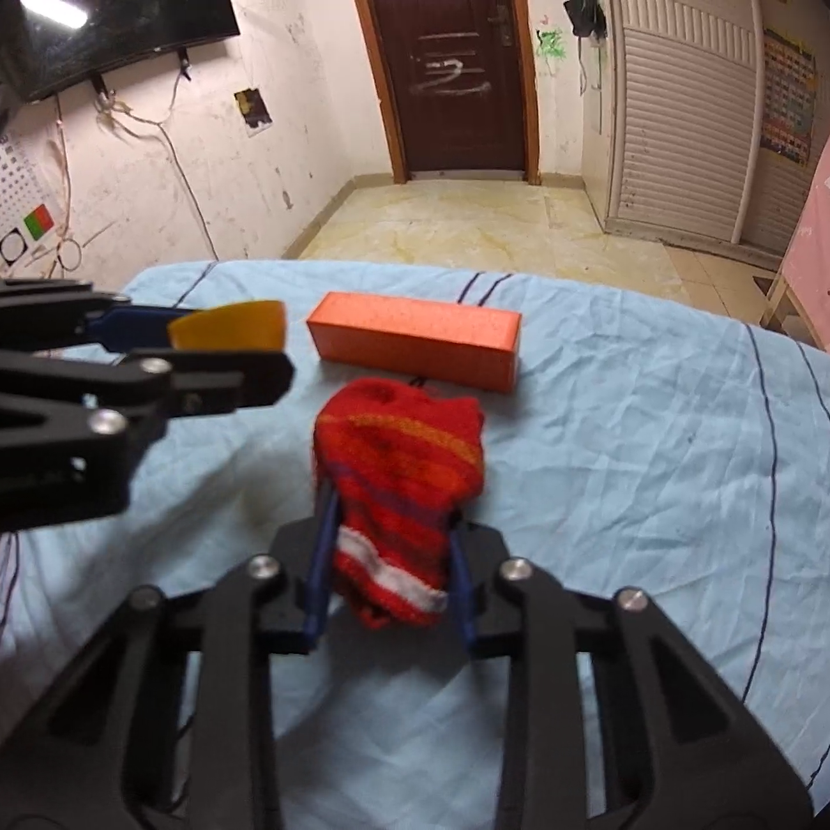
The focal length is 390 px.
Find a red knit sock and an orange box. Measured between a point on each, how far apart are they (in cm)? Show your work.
Red knit sock: at (399, 453), depth ≈ 11.3 cm
Orange box: at (442, 341), depth ≈ 14.7 cm
Difference across the image ≈ 4.2 cm
Depth difference = 14.7 − 11.3 = 3.4 cm
Distance = √(difference across the image² + depth difference²) = √(4.2² + 3.4²) = 5.4 cm
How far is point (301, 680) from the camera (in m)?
0.10
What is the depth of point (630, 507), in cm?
11.5
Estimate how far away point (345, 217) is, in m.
2.00
